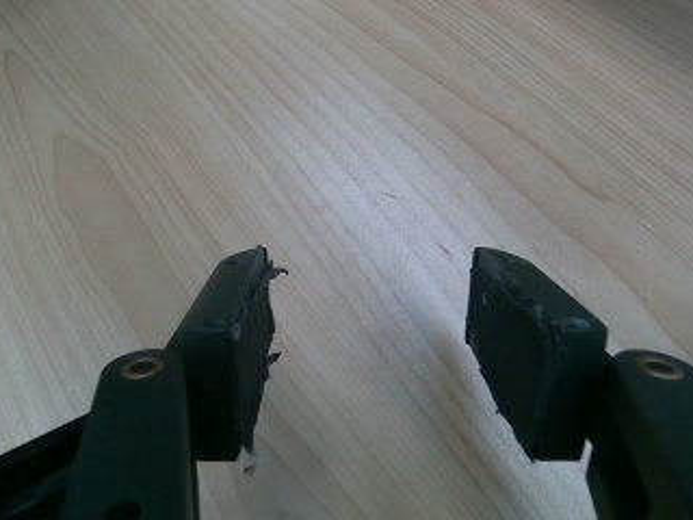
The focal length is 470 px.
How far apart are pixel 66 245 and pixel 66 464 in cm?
11.6

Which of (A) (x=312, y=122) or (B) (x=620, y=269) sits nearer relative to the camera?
(B) (x=620, y=269)

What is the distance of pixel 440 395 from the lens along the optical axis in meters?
0.129

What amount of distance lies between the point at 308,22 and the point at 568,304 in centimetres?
15.6

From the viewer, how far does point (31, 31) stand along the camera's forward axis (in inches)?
7.91

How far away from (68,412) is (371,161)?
0.123 m

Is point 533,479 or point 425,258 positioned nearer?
point 533,479

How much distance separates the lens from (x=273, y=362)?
137mm

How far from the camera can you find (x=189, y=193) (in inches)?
6.35

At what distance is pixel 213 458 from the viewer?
0.075 m

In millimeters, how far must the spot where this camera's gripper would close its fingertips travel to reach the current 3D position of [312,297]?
35

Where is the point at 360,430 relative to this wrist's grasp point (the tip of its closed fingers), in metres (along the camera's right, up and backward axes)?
(-0.002, -0.040, -0.015)

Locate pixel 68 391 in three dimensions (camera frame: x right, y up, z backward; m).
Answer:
(-0.085, -0.040, -0.141)

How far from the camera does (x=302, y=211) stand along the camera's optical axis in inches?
6.07

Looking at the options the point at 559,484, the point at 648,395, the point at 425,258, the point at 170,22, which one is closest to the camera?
the point at 648,395

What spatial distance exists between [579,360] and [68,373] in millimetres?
142

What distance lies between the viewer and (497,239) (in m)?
0.143

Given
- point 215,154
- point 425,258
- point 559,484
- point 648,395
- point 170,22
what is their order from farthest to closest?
point 170,22, point 215,154, point 425,258, point 559,484, point 648,395

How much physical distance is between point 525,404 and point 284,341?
3.03 inches

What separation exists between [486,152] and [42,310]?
155 mm

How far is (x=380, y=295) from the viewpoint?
0.141m

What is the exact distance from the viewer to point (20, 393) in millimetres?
143

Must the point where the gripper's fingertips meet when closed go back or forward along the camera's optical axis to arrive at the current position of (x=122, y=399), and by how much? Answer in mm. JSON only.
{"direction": "back", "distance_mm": 51}

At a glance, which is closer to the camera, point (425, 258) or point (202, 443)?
point (202, 443)

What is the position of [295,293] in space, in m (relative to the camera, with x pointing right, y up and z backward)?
(-0.016, -0.010, -0.144)

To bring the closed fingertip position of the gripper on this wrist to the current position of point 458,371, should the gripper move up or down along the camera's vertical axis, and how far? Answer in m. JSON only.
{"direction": "down", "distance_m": 0.024}

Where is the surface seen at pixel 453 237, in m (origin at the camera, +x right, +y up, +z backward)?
(0.033, 0.007, -0.145)
